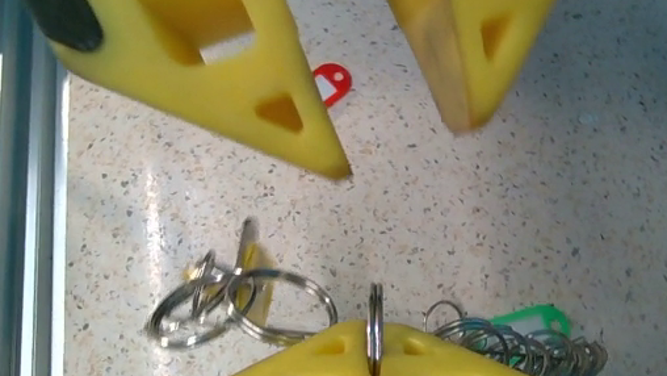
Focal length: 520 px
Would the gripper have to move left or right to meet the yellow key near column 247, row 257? My answer: left.
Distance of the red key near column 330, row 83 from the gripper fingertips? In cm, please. I estimate 20.8 cm.
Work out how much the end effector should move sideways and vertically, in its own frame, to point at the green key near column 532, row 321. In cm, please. Go 7.5 cm to the right and 10.3 cm down.
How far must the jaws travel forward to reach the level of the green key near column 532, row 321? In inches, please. Still 4.5 in.
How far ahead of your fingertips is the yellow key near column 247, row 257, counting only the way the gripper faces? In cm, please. Close to 14.0 cm.
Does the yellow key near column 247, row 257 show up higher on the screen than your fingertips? Yes.
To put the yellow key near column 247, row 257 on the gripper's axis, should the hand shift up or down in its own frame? The gripper should go down.
